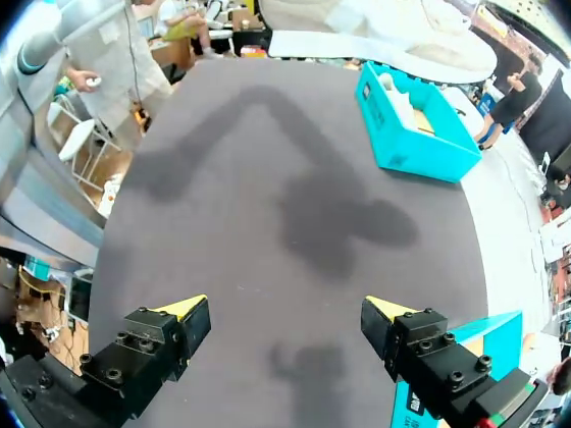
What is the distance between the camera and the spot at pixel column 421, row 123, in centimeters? 60.8 cm
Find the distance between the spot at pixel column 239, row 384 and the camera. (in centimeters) 27.0 cm
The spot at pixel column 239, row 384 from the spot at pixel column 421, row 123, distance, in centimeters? 89.9 cm
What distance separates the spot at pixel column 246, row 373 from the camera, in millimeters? 281 mm
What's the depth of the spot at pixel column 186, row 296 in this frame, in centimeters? 33.1 cm
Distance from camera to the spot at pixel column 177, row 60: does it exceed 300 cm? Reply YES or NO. NO
